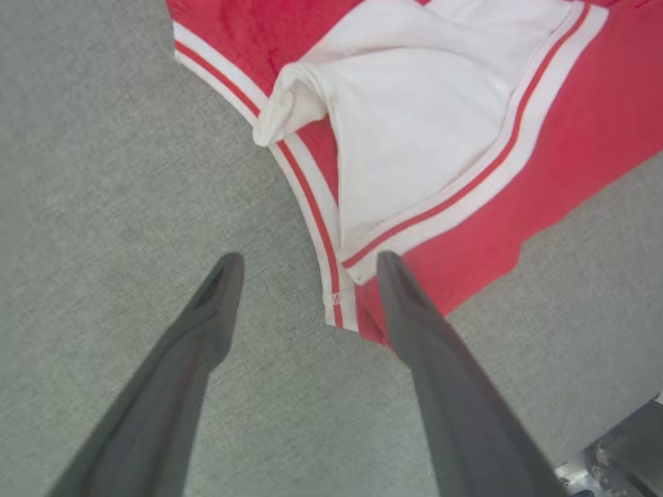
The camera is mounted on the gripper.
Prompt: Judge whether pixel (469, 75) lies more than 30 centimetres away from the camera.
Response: No

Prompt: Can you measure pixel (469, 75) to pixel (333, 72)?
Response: About 6.4 centimetres

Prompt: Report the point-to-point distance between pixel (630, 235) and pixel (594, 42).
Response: About 10.3 centimetres

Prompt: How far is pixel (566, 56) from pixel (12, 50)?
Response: About 28.2 centimetres

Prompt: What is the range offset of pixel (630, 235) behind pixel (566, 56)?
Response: About 2.6 centimetres

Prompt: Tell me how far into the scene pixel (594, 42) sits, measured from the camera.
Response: About 15.8 centimetres

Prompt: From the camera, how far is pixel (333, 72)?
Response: About 13.9 centimetres

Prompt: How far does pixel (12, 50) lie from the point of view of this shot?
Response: About 16.2 centimetres

